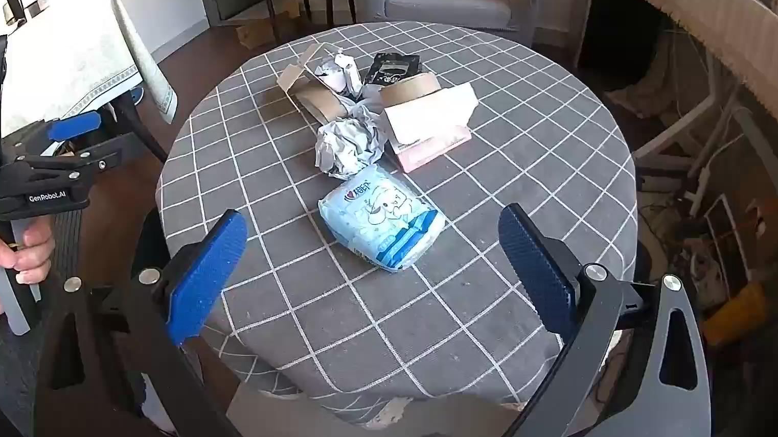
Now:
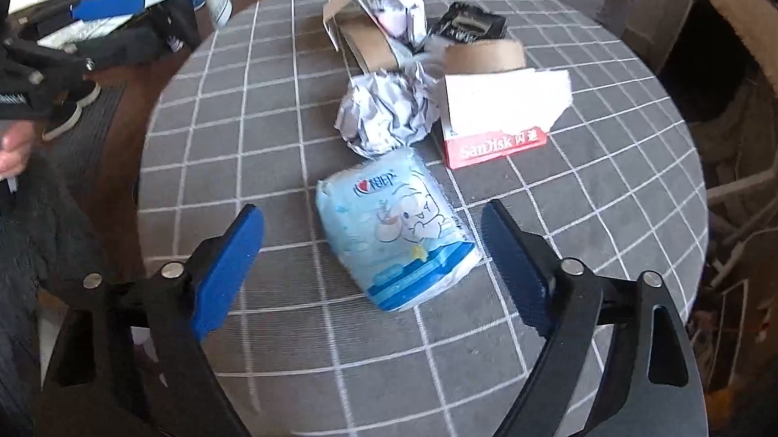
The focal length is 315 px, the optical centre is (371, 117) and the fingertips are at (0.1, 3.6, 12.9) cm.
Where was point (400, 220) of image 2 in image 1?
[382, 209]
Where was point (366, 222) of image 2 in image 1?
[360, 216]
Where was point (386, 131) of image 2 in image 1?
[354, 157]
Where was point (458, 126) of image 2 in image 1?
[402, 140]
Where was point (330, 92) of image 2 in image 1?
[302, 144]
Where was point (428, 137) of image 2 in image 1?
[384, 155]
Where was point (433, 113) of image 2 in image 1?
[382, 136]
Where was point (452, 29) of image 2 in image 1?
[380, 76]
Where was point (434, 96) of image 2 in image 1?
[380, 125]
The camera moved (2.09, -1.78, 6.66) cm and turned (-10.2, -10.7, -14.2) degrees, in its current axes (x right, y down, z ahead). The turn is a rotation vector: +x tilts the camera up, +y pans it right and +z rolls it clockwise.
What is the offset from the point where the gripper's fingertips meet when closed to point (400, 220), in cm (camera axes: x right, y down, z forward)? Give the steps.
Same point in image 1: (382, 209)
Lens distortion: small
With the camera's turn undone = (382, 209) rotated by (10.2, 10.7, 14.2) degrees = (424, 159)
Shift in y = 159 − 220 = -61 px
Pixels from centre = 159 − 117 = 42 px
Depth = (focal length × move down − pixels from centre × move ahead) ÷ shift = (315 × (-1.78) − 42 × 6.66) ÷ (-61) = (-560.7 − 279.72) ÷ (-61) = -840.42 ÷ (-61) = 13.8 cm
Right of the camera ≈ 1.3 cm
Down from the camera ≈ 4.7 cm
Offset = (right, down, depth) − fingertips = (1.3, 4.7, 13.8) − (0.1, 3.6, 12.9) = (1.2, 1.1, 0.9) cm
Would closing now pinch that exact spot? maybe
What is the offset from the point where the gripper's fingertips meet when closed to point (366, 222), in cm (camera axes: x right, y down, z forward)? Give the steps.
Same point in image 1: (360, 216)
Lens distortion: small
With the camera's turn undone = (360, 216) rotated by (10.2, 10.7, 14.2) degrees = (402, 159)
Shift in y = 159 − 222 = -63 px
Pixels from centre = 159 − 117 = 42 px
Depth = (focal length × move down − pixels from centre × move ahead) ÷ shift = (315 × (-1.78) − 42 × 6.66) ÷ (-63) = (-560.7 − 279.72) ÷ (-63) = -840.42 ÷ (-63) = 13.3 cm
Right of the camera ≈ -0.2 cm
Down from the camera ≈ 4.6 cm
Offset = (right, down, depth) − fingertips = (-0.2, 4.6, 13.3) − (0.1, 3.6, 12.9) = (-0.3, 1.0, 0.4) cm
Would closing now pinch that exact spot? maybe
